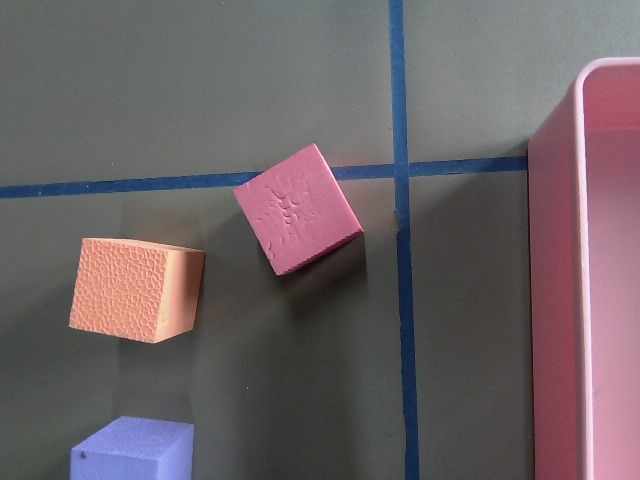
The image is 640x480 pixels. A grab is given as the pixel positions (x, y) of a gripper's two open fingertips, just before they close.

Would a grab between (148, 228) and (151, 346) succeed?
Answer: Yes

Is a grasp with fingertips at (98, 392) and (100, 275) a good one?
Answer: No

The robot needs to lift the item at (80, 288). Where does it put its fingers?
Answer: [[141, 223], [143, 347]]

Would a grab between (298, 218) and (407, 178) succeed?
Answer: No

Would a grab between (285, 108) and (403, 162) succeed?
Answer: No

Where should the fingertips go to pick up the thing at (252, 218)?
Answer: [[252, 242], [356, 183]]

